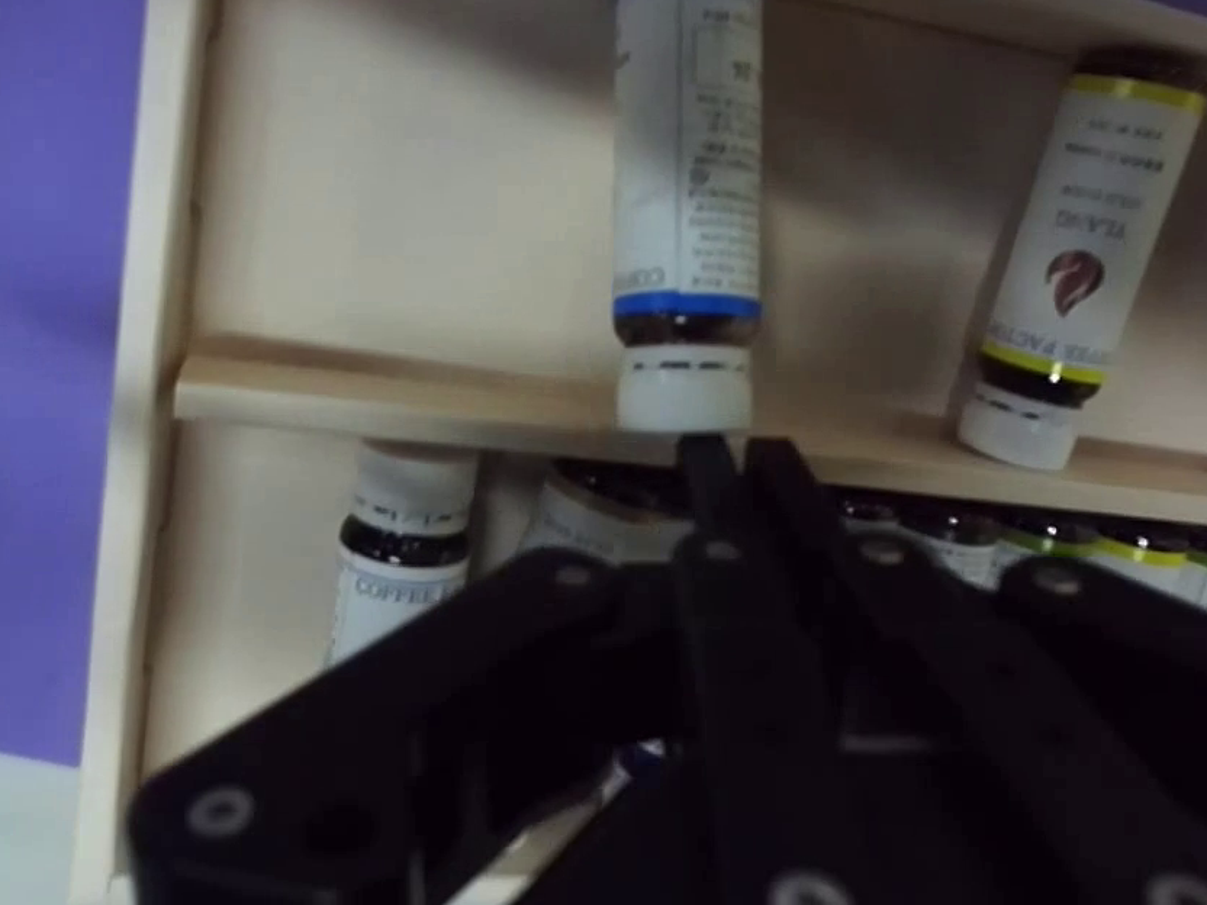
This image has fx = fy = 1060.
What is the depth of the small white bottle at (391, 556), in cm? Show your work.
Physical span ≈ 2.3 cm
Opposite edges: (339, 551), (467, 565)
Span in pixels = √((467 - 339)² + (565 - 551)²) = 129 px
Depth = focal length × physical span / span in pixels = 1060 × 2.3 / 129 = 18.9 cm
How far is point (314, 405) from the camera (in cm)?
17.1
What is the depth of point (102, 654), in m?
0.177
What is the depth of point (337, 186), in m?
0.184
